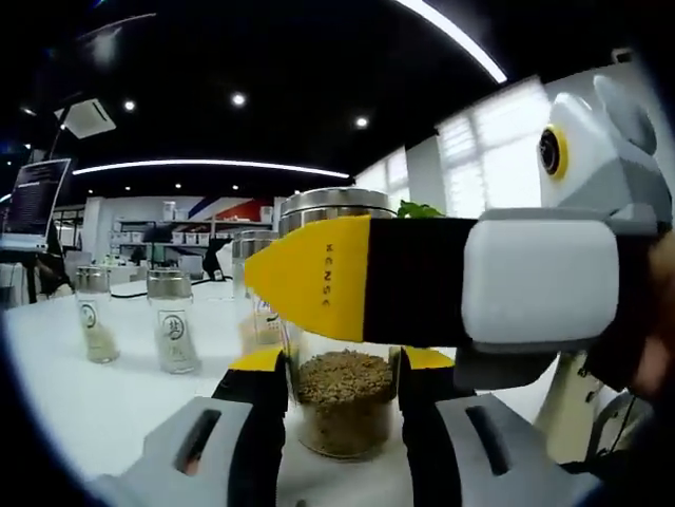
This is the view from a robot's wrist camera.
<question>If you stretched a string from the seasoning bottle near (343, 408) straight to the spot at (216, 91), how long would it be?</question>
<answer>approx. 3228 mm</answer>
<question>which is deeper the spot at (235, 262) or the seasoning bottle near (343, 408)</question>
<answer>the spot at (235, 262)</answer>
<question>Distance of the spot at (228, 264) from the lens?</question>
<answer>approx. 1162 mm</answer>
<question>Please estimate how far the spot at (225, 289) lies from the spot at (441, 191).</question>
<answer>approx. 2642 mm</answer>
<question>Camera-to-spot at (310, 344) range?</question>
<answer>approx. 84 mm</answer>
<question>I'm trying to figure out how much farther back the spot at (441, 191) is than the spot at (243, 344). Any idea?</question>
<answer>approx. 2383 mm</answer>
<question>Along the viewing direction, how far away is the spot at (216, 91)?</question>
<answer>approx. 1910 mm</answer>
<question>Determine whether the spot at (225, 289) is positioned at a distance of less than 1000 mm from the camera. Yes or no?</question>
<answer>yes</answer>
